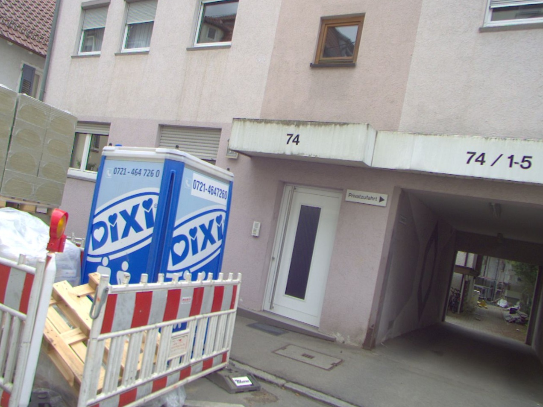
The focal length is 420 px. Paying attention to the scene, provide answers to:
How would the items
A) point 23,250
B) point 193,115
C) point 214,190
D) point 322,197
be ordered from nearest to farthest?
point 23,250, point 214,190, point 322,197, point 193,115

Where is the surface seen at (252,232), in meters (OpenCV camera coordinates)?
(-0.33, 0.49, 7.29)

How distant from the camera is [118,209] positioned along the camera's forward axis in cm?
443

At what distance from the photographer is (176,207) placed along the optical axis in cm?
421

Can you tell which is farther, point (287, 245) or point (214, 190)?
point (287, 245)

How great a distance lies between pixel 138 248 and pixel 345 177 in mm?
3530

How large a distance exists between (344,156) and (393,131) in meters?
0.99

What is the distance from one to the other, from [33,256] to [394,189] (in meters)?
4.73

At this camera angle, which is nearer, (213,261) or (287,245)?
(213,261)

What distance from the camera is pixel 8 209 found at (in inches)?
196

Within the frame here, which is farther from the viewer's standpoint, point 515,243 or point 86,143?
point 515,243

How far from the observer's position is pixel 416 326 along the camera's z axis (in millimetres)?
9722

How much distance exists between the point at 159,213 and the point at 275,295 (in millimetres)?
3364

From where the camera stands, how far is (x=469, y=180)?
576cm

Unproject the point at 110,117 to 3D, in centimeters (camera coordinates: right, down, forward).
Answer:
(-362, -186, 939)

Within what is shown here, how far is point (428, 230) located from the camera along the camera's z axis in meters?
9.11

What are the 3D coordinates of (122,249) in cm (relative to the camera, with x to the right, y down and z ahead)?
(-155, 46, 430)

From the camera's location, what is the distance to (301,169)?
6.93 m

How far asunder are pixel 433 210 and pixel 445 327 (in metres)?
4.71

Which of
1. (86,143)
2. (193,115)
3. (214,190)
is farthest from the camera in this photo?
(86,143)

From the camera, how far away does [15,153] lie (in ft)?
16.3

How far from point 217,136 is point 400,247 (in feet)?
12.5

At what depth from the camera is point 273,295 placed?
7140 mm
